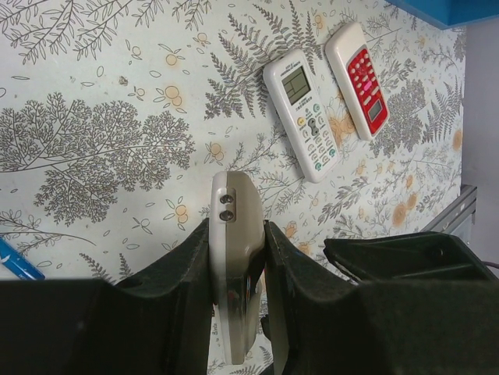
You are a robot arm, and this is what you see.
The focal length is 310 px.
Sanity check: how long is the slim white remote control at [301, 116] really? Reply in plain English. -> End to end, the slim white remote control at [301, 116] spans about 13 cm.
